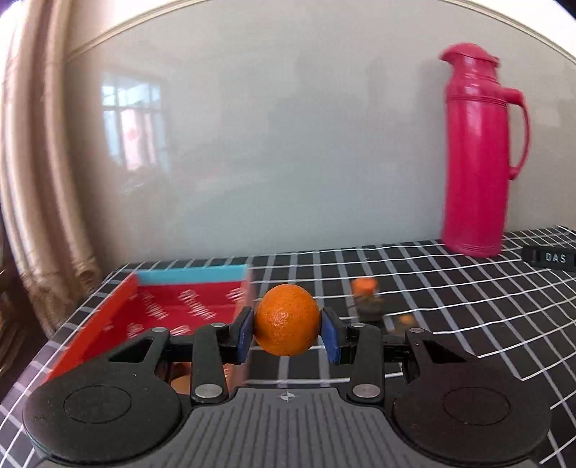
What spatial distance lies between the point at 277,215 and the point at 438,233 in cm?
34.1

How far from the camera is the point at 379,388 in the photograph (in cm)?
6.1

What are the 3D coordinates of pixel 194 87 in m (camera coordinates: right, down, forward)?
(-0.177, -0.306, 0.424)

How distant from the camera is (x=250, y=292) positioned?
11.82 inches

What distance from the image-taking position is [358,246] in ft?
1.621

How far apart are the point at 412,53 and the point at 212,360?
1.880 ft

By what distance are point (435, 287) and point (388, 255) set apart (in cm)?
12.2

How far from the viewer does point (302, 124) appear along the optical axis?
0.448 m

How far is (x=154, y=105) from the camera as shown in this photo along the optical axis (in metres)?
0.436

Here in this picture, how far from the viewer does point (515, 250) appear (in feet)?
1.298

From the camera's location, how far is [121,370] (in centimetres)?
6.2

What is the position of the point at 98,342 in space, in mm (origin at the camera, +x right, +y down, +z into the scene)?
(-209, 104, 229)

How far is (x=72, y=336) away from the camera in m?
0.280

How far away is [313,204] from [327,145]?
0.114 m

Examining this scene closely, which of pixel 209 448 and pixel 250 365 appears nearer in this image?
pixel 209 448

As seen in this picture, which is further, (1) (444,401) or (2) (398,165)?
(2) (398,165)

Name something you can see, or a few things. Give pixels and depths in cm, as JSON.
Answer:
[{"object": "orange", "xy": [287, 319], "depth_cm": 12.8}, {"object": "counter", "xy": [449, 288], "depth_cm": 33.2}]

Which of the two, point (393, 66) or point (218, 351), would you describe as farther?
point (393, 66)
